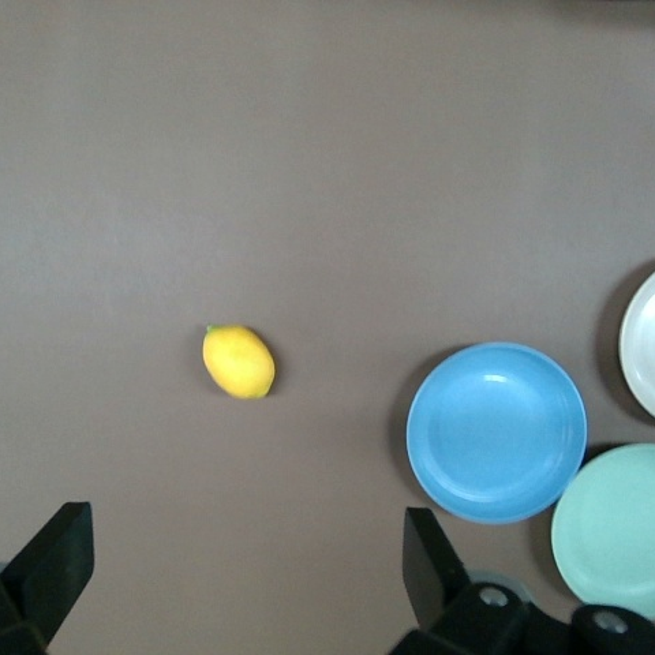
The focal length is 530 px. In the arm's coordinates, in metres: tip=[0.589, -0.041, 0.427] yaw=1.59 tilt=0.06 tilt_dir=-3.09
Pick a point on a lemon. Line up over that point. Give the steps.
Lemon: at (240, 365)
Going straight down, the gripper lands at: (275, 379)
Gap right in the picture ~ -0.034 m
Gap up in the picture ~ 0.022 m
Picture right, in the arm's axes = (cos(yaw), sin(yaw)) = (cos(1.59), sin(1.59)) = (-0.019, 1.000)
Picture up, in the arm's axes = (-sin(yaw), cos(yaw)) = (-1.000, -0.019)
Move = gap right * picture right + gap up * picture up = -0.034 * (-0.019, 1.000) + 0.022 * (-1.000, -0.019) = (-0.021, -0.034) m
New position = tip + move = (0.589, -0.041) + (-0.021, -0.034) = (0.568, -0.075) m
Distance to move = sqrt((-0.021)**2 + (-0.034)**2) = 0.040 m
Already lined up (within 0.02 m)? 0.040 >= 0.02, so no
